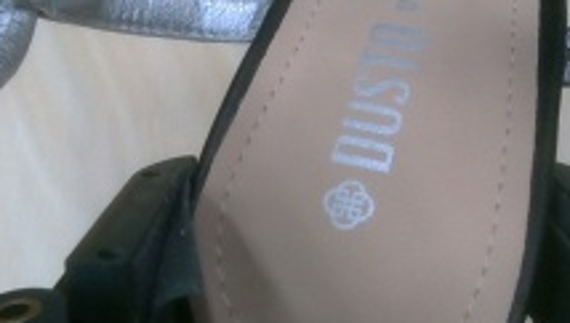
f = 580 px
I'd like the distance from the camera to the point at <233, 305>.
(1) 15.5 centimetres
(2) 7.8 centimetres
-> 2
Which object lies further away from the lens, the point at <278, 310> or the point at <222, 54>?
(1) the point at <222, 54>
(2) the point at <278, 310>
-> 1
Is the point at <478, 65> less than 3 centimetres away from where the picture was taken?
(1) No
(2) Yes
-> 1
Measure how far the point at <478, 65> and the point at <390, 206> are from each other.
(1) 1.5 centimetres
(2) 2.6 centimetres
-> 2
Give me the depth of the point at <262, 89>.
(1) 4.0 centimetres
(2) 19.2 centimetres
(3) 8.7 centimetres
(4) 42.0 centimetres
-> 3
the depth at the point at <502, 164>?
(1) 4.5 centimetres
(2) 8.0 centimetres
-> 2
